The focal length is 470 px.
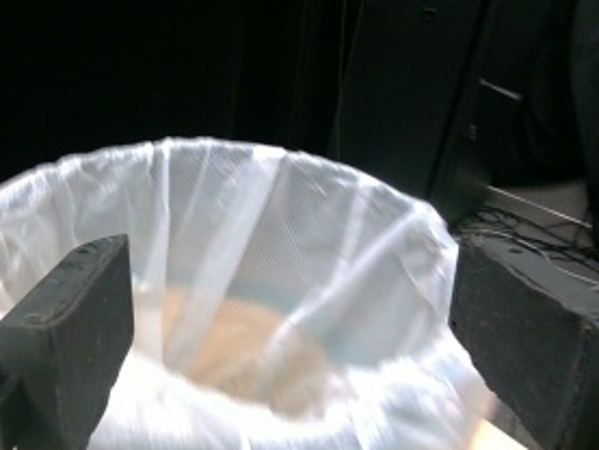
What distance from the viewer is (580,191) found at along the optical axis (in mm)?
2141

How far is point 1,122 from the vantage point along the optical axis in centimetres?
91.2

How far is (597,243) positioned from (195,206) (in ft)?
7.081

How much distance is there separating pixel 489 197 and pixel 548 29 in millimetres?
792

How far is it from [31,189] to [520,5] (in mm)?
1685

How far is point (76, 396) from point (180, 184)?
0.842 feet

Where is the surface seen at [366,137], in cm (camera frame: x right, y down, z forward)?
(23.4, -31.3, 172.4)

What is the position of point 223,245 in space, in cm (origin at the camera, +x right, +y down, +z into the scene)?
(-5.5, 1.5, 33.2)

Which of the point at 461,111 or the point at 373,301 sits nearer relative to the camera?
the point at 373,301

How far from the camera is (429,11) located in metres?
1.499

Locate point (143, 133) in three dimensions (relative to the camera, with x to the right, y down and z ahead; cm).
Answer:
(-41.2, -24.2, 120.7)

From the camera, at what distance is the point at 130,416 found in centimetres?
11.9

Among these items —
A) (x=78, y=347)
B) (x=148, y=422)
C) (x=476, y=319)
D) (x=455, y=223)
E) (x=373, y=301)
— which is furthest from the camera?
(x=455, y=223)

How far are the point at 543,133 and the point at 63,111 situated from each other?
1.899m

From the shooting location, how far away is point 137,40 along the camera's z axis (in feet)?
3.621

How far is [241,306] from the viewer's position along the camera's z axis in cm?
35.5

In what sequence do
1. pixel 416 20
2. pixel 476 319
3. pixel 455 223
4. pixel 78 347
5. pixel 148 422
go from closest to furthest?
pixel 78 347 < pixel 476 319 < pixel 148 422 < pixel 416 20 < pixel 455 223

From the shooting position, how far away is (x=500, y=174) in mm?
2330

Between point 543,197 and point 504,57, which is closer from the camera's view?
point 504,57

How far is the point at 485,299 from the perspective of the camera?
87 mm

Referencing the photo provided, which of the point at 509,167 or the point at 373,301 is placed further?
the point at 509,167

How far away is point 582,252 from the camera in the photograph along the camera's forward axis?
2.099 metres

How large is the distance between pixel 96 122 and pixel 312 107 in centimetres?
82.2
